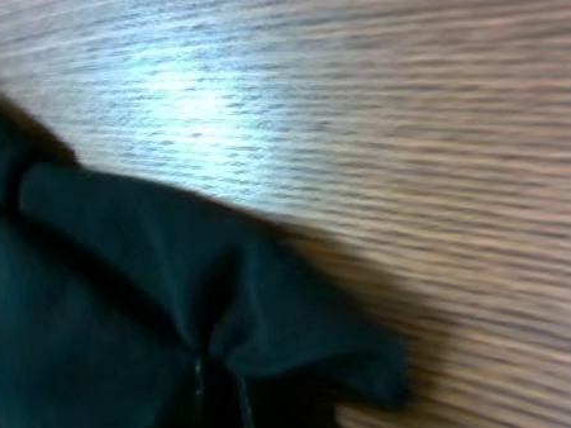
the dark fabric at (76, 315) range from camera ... 11.6 centimeters
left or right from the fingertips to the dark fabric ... left
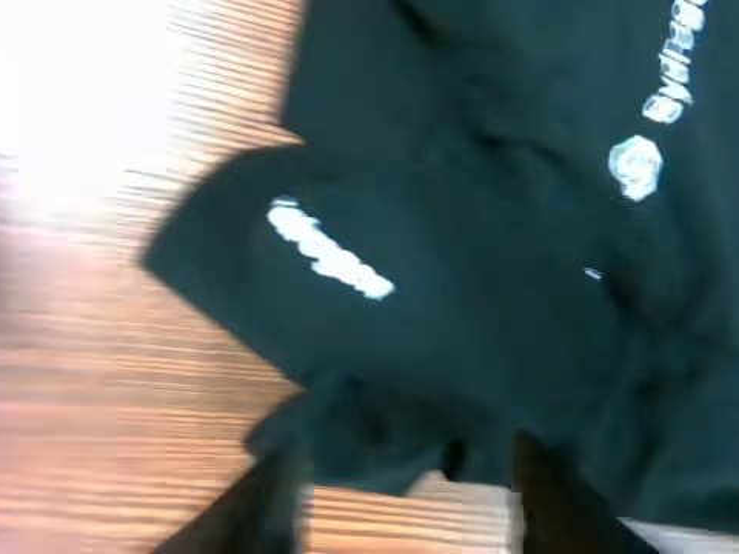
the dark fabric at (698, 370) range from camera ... 23.8 centimeters
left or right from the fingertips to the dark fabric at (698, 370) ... right
